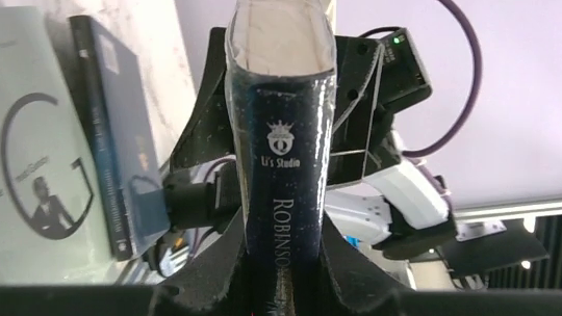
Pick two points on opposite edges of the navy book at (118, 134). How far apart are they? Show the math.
Actual span ≈ 21.6 cm
Endpoints: (97, 22), (142, 252)
Span in pixels = sqrt((142 - 97)^2 + (252 - 22)^2) = 234 px
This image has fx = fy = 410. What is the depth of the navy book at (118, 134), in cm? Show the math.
Distance from the camera = focal length * actual span / span in pixels = 410 * 21.6 / 234 = 37.8 cm
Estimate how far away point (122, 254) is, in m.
0.356
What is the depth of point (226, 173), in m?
0.534
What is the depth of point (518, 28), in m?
0.742
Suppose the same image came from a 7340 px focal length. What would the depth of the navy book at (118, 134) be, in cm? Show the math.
Distance from the camera = focal length * actual span / span in pixels = 7340 * 21.6 / 234 = 677.5 cm
